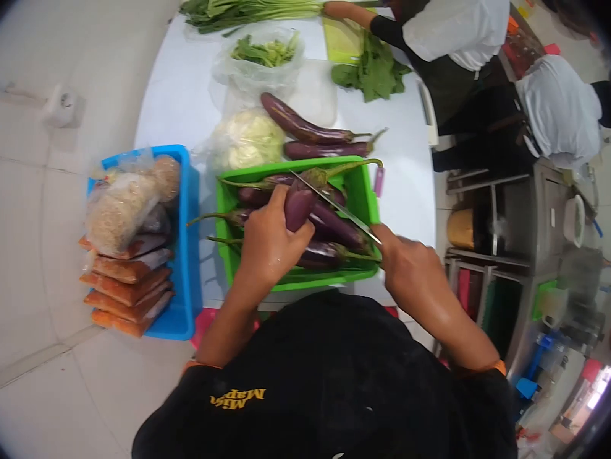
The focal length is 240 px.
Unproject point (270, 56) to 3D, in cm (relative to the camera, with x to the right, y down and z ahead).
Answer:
(-8.2, -42.7, 46.3)

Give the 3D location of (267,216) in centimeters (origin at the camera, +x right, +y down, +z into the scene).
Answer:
(-5.0, -1.7, 30.5)

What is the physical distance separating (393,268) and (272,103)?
0.421 meters

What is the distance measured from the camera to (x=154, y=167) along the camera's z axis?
1.190ft

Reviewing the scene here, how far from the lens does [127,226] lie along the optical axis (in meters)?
0.310

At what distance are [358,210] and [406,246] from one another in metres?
0.213

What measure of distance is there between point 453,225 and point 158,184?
162.9 centimetres

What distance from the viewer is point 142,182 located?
335 millimetres

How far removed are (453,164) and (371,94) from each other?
51.77 inches

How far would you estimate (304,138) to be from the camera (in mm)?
479

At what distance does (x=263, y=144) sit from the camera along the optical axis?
17.82 inches

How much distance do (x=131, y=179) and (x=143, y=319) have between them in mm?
281

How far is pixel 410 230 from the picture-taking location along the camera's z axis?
537 millimetres

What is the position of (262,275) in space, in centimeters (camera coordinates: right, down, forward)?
(-5.5, 6.0, 29.6)

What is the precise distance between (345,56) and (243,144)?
413 mm

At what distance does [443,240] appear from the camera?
4.767ft

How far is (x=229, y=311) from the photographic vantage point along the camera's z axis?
1.002 feet

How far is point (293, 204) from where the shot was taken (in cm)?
30.8
